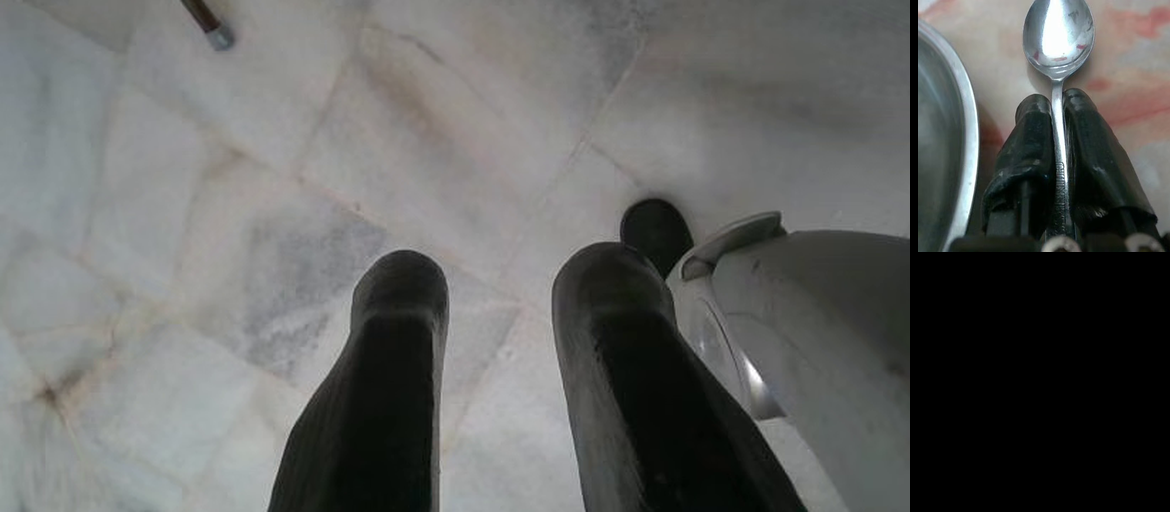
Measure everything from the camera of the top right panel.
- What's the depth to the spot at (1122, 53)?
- 12.1 centimeters
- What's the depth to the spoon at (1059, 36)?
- 11.5 centimeters
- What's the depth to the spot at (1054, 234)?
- 6.9 centimeters
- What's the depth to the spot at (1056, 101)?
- 10.8 centimeters
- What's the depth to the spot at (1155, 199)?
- 8.8 centimeters
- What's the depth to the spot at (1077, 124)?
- 7.2 centimeters
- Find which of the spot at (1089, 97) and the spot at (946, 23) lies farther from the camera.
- the spot at (946, 23)
